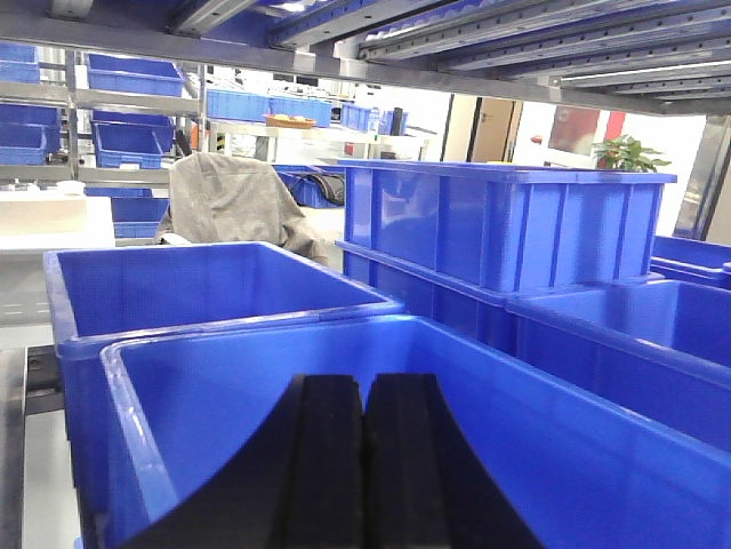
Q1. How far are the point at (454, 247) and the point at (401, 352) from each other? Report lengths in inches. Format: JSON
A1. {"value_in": 9.2}

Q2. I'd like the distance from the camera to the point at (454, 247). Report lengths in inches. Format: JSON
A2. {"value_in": 30.2}

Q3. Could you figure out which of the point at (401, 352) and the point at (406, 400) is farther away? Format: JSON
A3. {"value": "point at (401, 352)"}

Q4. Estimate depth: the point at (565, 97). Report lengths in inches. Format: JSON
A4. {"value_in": 45.0}

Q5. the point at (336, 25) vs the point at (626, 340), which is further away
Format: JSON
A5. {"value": "point at (336, 25)"}

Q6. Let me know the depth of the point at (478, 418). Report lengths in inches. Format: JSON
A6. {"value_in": 19.1}

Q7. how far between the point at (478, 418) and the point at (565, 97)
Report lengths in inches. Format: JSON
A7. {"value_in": 33.8}

